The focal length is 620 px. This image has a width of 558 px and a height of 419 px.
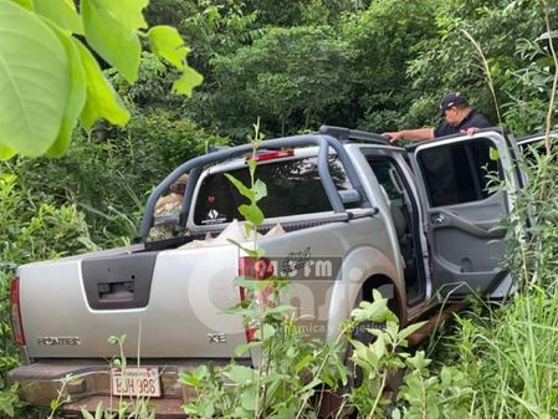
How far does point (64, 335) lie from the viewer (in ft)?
10.9

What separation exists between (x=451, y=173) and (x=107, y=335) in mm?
3080

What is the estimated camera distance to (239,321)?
9.45 ft

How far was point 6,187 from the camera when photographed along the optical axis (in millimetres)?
4291

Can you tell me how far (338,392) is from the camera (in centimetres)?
309

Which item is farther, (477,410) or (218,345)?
(218,345)

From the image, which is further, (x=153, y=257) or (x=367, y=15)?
(x=367, y=15)

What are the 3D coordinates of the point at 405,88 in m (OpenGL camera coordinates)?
(2.32, 2.20, -11.25)

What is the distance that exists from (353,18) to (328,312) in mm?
9285

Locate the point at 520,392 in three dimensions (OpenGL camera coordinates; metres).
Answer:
(1.01, -0.76, -2.56)

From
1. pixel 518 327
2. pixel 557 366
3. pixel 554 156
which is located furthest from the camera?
pixel 554 156

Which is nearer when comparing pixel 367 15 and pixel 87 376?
pixel 87 376

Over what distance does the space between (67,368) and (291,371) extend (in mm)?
1646

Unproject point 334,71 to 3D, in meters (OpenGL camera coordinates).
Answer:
(0.93, 2.29, -10.26)

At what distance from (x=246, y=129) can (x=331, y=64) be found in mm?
1797

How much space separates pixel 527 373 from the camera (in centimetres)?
240

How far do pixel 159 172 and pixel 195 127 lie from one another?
57.3 inches

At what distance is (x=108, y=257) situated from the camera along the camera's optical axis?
323 cm

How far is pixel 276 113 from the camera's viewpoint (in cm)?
1032

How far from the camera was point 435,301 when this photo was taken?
14.7 feet

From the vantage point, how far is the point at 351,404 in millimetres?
2414

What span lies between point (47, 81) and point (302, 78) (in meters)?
9.44

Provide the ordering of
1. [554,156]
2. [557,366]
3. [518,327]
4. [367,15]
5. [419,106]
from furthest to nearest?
[367,15], [419,106], [554,156], [518,327], [557,366]
